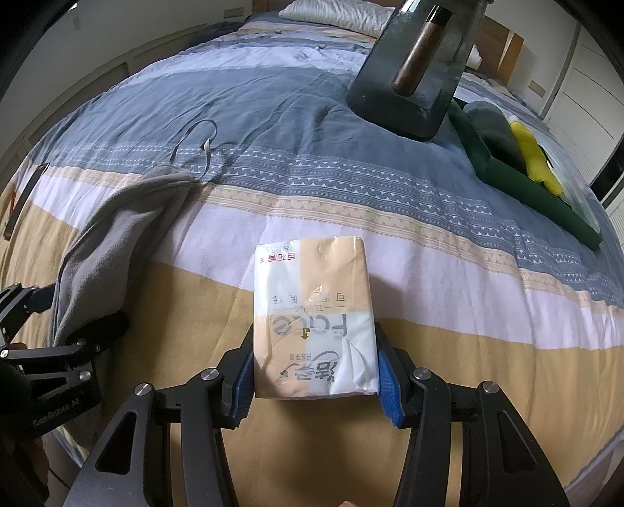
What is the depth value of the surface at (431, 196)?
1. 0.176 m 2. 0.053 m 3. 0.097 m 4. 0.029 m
1
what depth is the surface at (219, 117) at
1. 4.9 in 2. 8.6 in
2
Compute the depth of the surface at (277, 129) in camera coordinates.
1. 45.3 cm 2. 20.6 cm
2
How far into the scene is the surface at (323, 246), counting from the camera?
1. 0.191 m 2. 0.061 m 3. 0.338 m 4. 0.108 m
4
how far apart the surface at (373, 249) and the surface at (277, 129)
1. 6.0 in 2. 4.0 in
1
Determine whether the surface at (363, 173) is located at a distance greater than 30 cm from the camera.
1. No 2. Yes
1
